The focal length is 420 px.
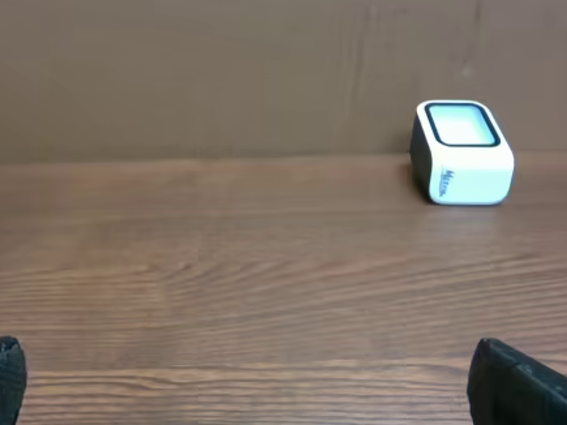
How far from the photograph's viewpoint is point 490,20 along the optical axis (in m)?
0.574

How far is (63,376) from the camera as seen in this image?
28.3 centimetres

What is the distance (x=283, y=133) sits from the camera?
62.6 cm

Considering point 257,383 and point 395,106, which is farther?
point 395,106

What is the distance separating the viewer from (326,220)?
1.556ft

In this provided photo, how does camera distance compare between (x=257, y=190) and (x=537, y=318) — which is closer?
(x=537, y=318)

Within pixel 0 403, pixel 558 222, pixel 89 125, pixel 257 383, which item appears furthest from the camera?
pixel 89 125

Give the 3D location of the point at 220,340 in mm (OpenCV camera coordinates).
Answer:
(-48, 98, 319)

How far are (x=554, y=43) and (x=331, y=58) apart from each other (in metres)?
0.295

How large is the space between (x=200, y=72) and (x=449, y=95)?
350 millimetres

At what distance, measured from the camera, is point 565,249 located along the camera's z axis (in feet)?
1.447

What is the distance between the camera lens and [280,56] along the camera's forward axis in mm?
573

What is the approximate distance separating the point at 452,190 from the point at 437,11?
24.3 cm

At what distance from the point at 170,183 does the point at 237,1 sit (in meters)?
0.248

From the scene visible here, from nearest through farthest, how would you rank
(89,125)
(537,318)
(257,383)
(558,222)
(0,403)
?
(0,403)
(257,383)
(537,318)
(558,222)
(89,125)

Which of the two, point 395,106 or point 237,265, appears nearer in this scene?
point 237,265

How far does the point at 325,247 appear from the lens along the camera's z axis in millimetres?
431

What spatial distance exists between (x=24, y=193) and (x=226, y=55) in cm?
32.1

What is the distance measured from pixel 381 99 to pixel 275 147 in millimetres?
164

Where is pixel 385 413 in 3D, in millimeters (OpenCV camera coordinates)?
(63, 127, 273)

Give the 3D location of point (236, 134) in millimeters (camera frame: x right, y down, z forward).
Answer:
(-71, -114, 621)

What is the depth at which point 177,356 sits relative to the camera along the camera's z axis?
30.3 cm

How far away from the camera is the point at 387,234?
45.4cm
